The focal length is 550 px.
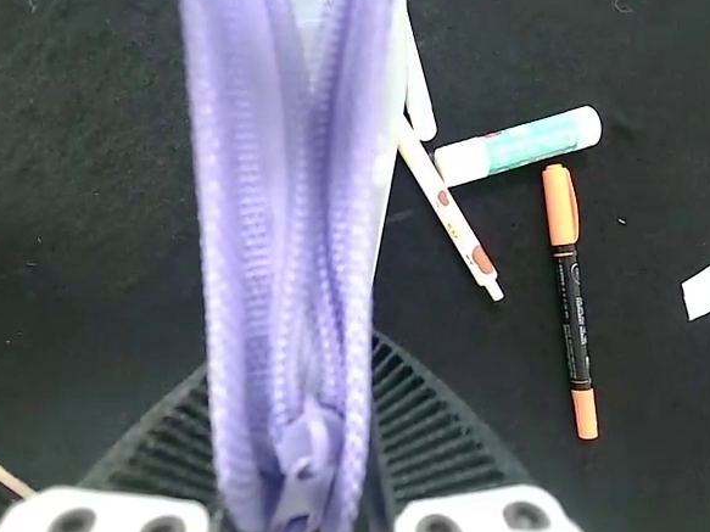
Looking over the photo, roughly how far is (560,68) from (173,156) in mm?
198

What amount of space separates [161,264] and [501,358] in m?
0.173

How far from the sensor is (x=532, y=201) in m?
0.281

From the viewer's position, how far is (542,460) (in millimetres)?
285

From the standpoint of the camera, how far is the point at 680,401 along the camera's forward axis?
11.49 inches

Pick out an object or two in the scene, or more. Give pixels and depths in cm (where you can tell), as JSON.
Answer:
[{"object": "orange marker pen", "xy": [570, 302], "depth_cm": 28.0}, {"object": "teal label", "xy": [519, 146], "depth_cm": 26.6}, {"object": "small white paper scrap", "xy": [704, 291], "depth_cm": 29.2}, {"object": "black table", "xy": [76, 216], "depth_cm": 25.7}, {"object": "long lilac fabric zip pouch", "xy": [288, 216]}]

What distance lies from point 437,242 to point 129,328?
0.154 meters

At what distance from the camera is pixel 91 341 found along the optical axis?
25.9 centimetres

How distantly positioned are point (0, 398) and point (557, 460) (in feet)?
0.889

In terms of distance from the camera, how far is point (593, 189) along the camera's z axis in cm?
28.4

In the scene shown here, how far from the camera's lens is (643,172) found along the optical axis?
0.941 feet

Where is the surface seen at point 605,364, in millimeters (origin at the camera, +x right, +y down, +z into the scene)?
(128, 50, 287)

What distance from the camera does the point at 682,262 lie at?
0.952 ft

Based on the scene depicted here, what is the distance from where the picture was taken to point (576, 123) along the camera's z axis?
0.269 meters

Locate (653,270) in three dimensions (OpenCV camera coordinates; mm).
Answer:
(154, 2, 289)
